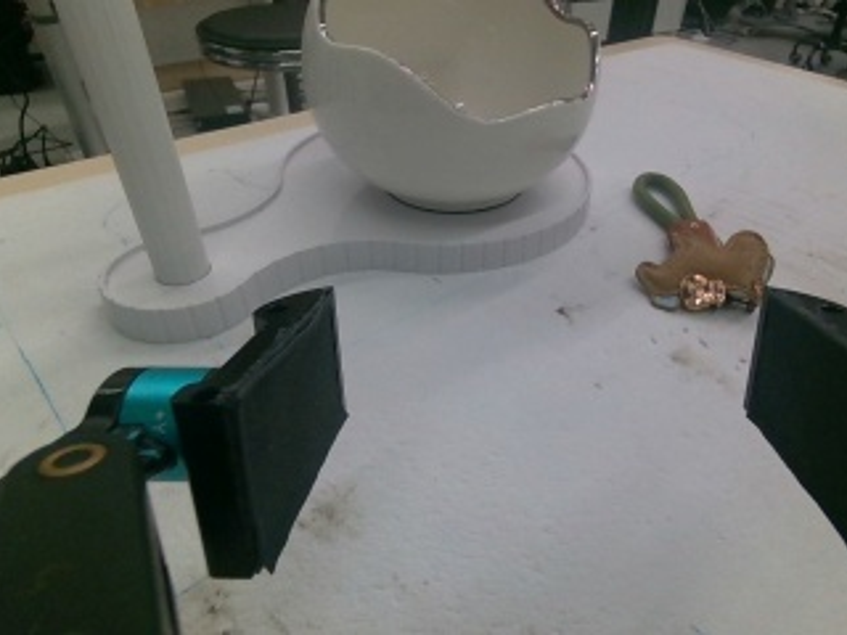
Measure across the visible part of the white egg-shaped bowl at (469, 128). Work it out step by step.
True span ≈ 12.1 cm
Edges: (311, 105), (591, 105)
Apparent span = 591 − 311 = 280 px
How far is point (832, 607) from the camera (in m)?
0.152
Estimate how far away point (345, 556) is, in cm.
15.4
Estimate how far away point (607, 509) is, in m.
0.171
